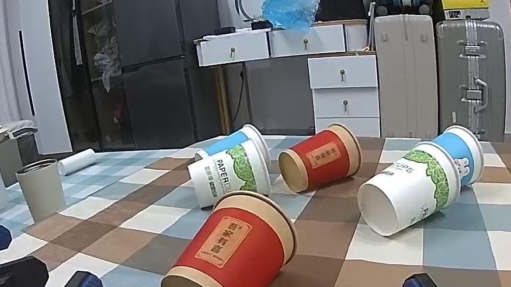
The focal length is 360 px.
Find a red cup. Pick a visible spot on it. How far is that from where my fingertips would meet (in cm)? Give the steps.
Where the fingertips would meet: pixel (254, 277), depth ≈ 12.9 cm
Red cup: pixel (330, 156), depth ≈ 41.9 cm
Ahead = object depth − fingertip depth = 41.9 − 12.9 = 29.0 cm
Right of the fingertips ≈ 9.3 cm
Down from the fingertips ≈ -6.4 cm
Straight-line distance = √(ahead² + right² + down²) = √(29.0² + 9.3² + (-6.4)²) = 31.1 cm
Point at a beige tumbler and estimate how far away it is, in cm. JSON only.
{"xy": [38, 179], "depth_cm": 56.1}
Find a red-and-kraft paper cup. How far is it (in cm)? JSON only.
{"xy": [246, 240], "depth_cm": 23.0}
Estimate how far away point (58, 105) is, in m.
2.60
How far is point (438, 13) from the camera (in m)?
1.47
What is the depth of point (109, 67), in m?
2.35
